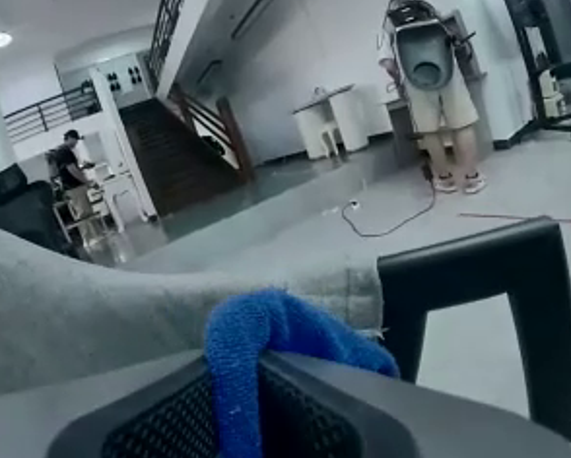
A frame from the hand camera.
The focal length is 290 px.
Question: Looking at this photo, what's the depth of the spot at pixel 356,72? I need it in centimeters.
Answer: 340.2

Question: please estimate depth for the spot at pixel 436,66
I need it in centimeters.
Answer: 151.5

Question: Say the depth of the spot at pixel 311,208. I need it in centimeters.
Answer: 261.0

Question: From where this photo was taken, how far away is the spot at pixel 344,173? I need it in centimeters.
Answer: 274.8

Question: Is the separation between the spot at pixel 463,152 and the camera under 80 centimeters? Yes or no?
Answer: no

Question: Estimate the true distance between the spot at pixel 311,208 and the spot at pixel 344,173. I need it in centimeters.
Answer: 49.1

